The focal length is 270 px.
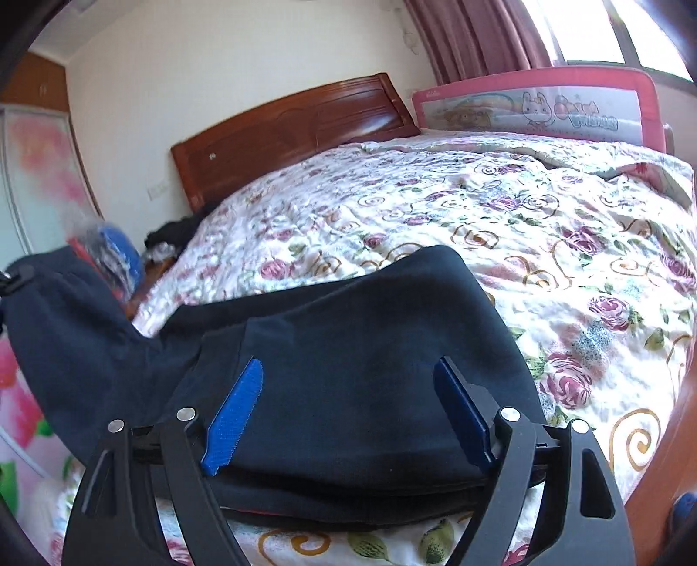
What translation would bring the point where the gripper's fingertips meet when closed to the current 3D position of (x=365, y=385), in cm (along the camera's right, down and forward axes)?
(0.9, 2.2, 3.1)

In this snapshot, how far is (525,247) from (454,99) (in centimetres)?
170.1

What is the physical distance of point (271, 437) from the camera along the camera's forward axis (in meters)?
0.143

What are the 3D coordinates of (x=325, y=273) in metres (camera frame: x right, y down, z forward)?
(-0.029, -0.023, 0.333)

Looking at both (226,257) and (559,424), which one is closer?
(559,424)

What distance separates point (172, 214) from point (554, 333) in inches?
84.57

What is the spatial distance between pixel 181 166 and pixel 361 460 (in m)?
2.034

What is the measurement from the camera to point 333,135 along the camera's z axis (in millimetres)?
1745

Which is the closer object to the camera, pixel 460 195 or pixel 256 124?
pixel 460 195

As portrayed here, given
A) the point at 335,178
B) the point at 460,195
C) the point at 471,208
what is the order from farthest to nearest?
the point at 335,178 > the point at 460,195 > the point at 471,208

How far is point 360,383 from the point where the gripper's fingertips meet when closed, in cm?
4.1

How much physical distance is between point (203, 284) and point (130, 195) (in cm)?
179.4

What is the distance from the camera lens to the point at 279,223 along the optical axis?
0.671 metres

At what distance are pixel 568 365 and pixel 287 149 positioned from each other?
1957 millimetres

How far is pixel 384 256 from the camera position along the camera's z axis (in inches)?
12.54

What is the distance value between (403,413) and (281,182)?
1.310 metres

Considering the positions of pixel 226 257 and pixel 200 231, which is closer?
pixel 226 257

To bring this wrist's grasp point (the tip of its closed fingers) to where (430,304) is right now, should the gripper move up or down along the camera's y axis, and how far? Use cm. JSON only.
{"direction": "up", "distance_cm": 2.8}

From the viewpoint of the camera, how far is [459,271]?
0.191m

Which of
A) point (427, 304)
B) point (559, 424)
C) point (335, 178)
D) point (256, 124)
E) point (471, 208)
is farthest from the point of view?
point (256, 124)

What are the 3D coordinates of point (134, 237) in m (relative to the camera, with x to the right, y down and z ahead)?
(-1.653, -0.414, 1.559)

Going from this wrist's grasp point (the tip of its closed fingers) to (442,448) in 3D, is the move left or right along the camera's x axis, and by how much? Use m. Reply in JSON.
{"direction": "right", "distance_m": 0.043}

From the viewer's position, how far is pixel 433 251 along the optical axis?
21.1 cm

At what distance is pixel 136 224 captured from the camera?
5.027 feet

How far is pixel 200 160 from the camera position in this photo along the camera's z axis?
1.512m

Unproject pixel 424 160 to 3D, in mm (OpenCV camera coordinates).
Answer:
(249, -428, 784)

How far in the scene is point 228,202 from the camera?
4.321 feet
